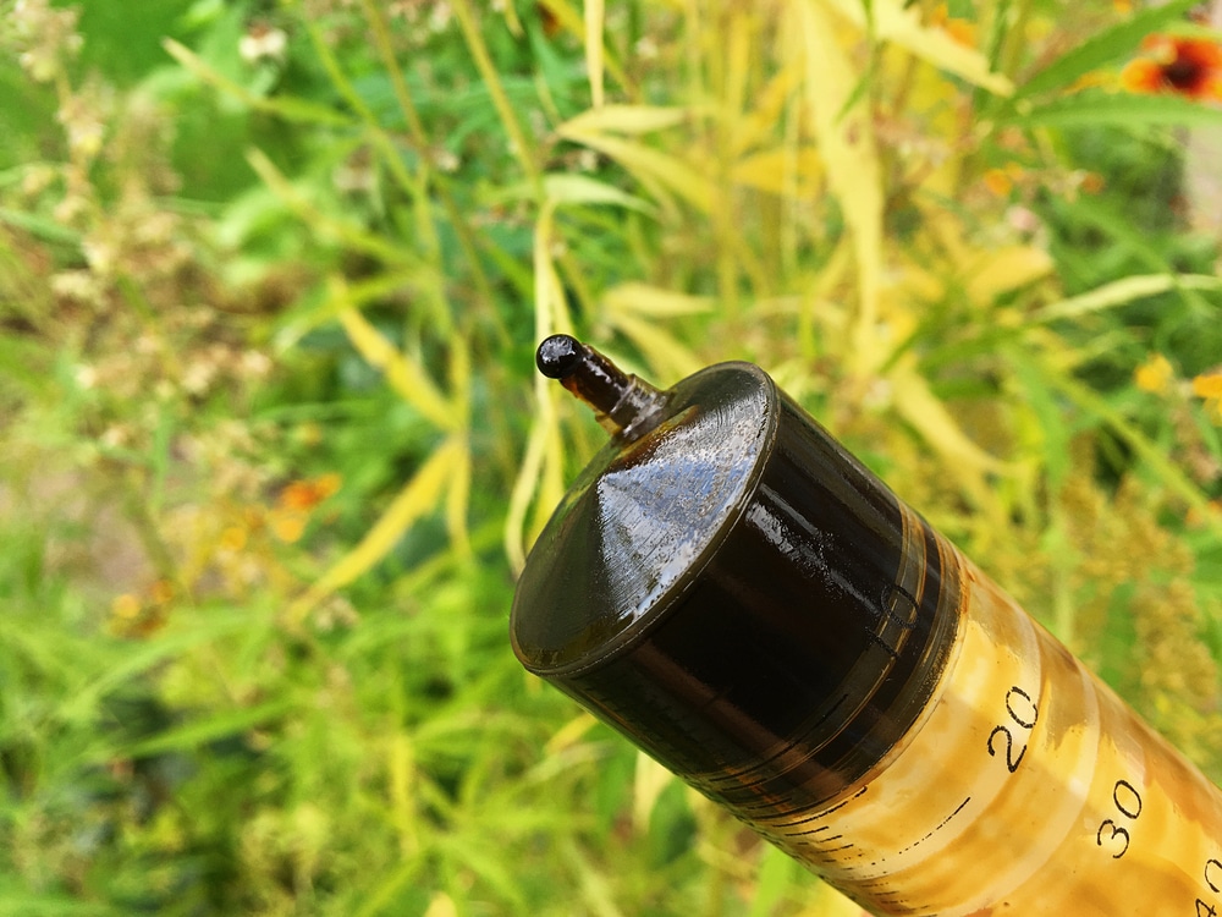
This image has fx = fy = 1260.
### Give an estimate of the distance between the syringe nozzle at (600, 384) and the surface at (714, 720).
Roughly 3.1 cm

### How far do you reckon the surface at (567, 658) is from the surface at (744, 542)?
Roughly 1.8 cm

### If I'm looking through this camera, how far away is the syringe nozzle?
Roughly 11.2 cm

